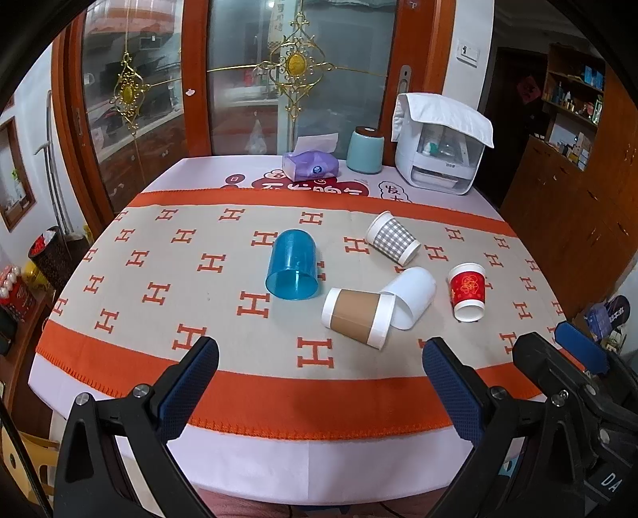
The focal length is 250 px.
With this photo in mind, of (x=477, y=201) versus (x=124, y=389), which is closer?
(x=124, y=389)

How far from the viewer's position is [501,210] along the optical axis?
6.086 ft

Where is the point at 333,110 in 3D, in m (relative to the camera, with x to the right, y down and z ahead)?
(0.054, -0.542, 0.701)

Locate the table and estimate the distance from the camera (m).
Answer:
(278,466), 0.201 m

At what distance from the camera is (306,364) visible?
294mm

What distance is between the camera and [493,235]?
55.4cm

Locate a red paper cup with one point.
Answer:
(467, 290)

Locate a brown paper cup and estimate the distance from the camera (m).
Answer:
(357, 317), 0.287 m

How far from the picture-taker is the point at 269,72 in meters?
0.588

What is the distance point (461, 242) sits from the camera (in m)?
0.509

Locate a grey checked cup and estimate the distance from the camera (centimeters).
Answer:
(393, 238), 40.6 centimeters

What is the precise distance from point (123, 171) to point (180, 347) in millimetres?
1460

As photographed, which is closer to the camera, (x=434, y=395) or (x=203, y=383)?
(x=203, y=383)

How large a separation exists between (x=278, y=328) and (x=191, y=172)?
620 millimetres

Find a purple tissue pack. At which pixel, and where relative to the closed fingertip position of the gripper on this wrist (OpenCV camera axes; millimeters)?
(309, 165), offset (-22, -315, 483)

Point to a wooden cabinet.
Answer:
[577,207]

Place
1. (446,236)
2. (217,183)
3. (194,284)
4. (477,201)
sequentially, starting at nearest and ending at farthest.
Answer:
(194,284) < (446,236) < (217,183) < (477,201)

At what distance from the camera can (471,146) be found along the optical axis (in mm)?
569

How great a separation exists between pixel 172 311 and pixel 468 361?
0.457m

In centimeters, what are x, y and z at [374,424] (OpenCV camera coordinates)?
(6.7, 18.1, 24.3)

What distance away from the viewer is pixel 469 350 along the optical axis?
0.316 meters

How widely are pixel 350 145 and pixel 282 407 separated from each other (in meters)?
0.709

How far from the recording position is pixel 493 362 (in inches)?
11.78
